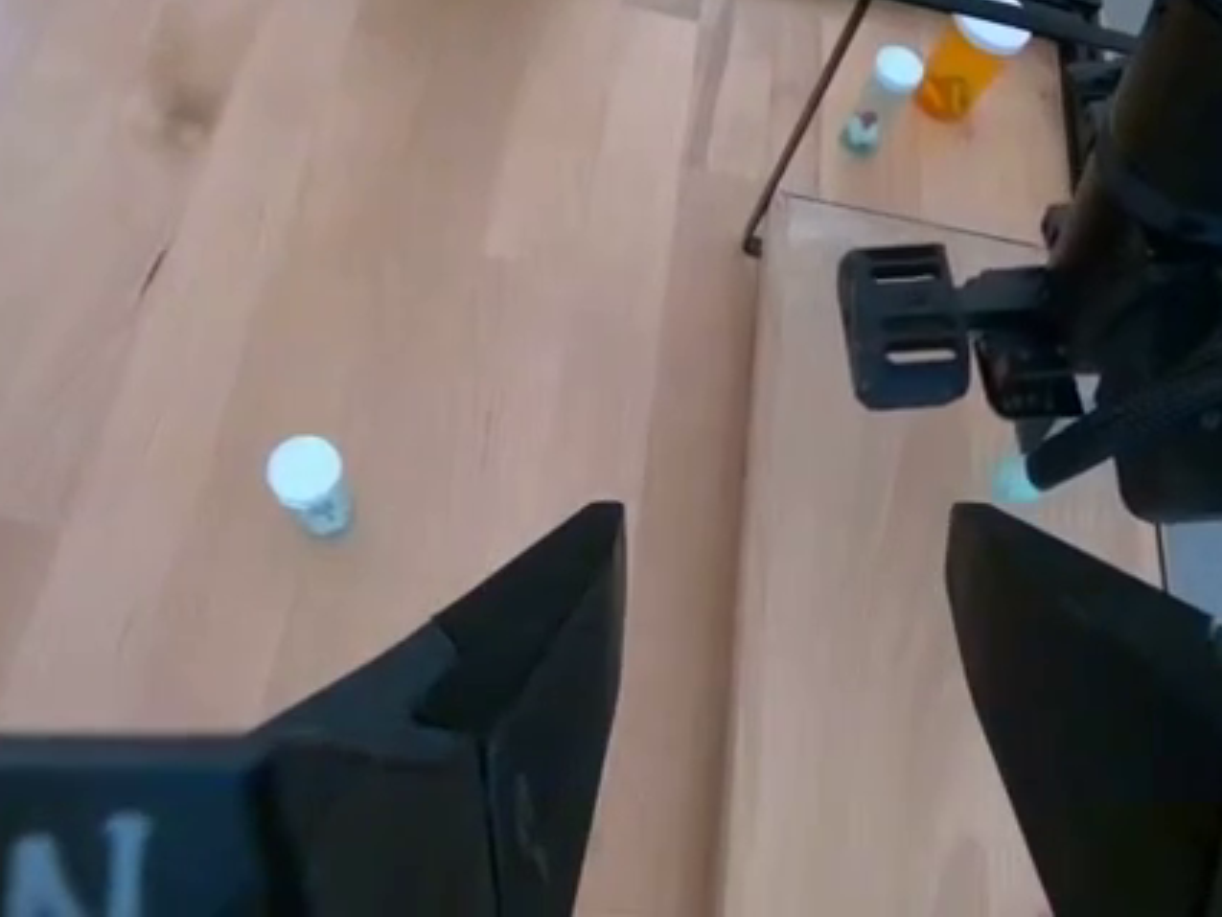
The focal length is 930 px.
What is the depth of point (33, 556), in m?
0.371
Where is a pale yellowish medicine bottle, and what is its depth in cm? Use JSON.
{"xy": [976, 44], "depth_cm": 52.3}
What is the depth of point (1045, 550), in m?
0.091
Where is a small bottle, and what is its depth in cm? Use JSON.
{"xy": [895, 81], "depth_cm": 49.5}
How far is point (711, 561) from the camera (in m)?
0.430
